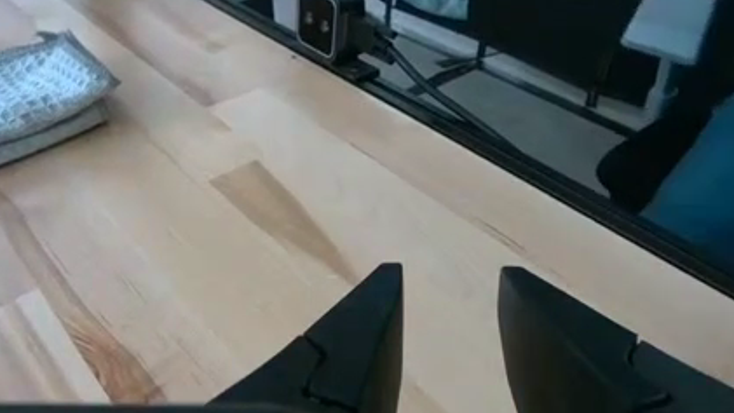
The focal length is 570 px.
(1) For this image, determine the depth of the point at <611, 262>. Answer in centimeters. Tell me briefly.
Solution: From the lens, the point at <611, 262> is about 28.4 cm away.
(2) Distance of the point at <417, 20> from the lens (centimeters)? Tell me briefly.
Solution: The point at <417, 20> has a depth from the camera of 307.6 cm.
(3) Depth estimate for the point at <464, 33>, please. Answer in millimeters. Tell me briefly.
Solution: The camera is separated from the point at <464, 33> by 2842 mm.
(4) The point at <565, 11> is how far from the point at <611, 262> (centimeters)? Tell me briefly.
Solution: The point at <565, 11> lies at a distance from the point at <611, 262> of about 231.2 cm.
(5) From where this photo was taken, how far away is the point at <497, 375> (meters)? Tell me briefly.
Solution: The distance from the camera to the point at <497, 375> is 0.237 m.
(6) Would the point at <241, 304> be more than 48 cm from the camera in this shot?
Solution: No
